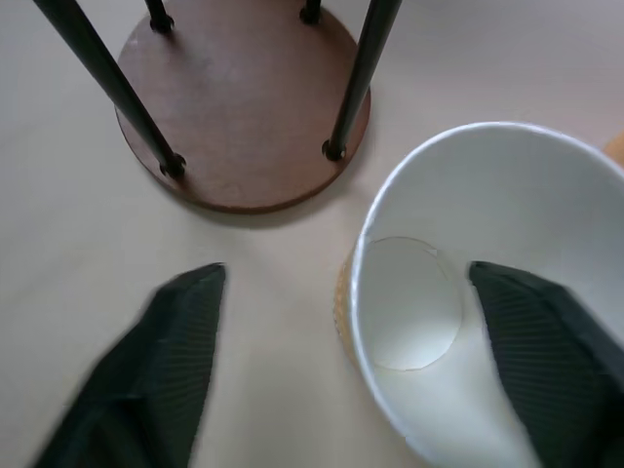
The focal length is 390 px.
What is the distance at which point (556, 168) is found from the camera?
0.10m

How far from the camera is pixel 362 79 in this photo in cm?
10.8

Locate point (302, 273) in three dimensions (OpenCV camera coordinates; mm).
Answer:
(-2, 16, 159)

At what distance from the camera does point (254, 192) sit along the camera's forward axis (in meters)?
0.16

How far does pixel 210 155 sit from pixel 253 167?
0.060 feet

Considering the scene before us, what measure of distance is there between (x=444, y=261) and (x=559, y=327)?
0.10 m

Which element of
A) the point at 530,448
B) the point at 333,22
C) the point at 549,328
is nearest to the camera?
the point at 549,328

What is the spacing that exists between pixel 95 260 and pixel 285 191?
79 millimetres

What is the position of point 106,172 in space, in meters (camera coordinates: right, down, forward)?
(-0.082, -0.025, 0.158)

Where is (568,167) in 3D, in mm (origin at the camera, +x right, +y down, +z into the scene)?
(68, -17, 98)

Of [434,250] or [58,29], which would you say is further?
[434,250]

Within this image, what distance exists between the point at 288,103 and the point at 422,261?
9.0cm

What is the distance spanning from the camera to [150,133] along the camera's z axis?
0.399 feet

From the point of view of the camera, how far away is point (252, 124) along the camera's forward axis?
16.5cm

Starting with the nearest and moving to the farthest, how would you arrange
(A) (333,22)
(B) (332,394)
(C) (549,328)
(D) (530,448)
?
(C) (549,328), (D) (530,448), (B) (332,394), (A) (333,22)

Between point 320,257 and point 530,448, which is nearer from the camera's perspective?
point 530,448

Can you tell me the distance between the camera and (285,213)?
164 mm

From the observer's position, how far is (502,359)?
0.09 meters

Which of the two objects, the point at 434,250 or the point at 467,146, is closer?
the point at 467,146

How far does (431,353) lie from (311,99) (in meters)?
0.12

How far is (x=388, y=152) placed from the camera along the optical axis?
0.574 feet

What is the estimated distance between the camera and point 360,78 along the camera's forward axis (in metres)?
0.11

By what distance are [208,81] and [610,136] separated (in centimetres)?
19.9
